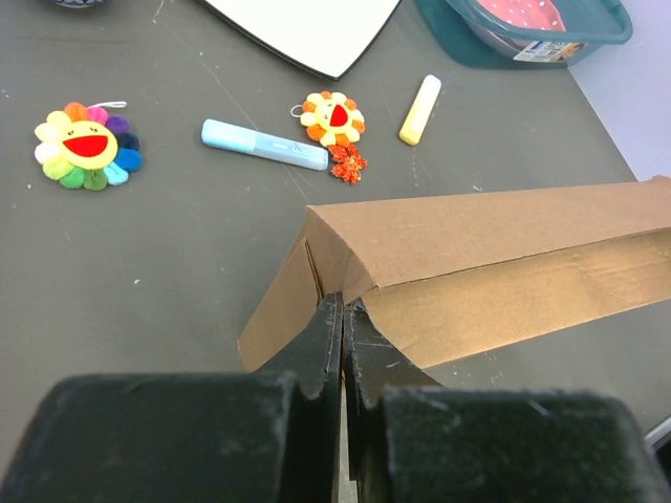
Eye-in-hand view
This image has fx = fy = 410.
Query: With x counting up from the image's left edge, would assigning the blue marker at (220, 135)'s x to the yellow marker at (425, 100) by mistake give an x that is too large or too small?
Result: Too small
Query: To approach the blue marker at (220, 135) from the side facing the yellow marker at (425, 100), do I come in from the left or right, in the camera view?
Result: Right
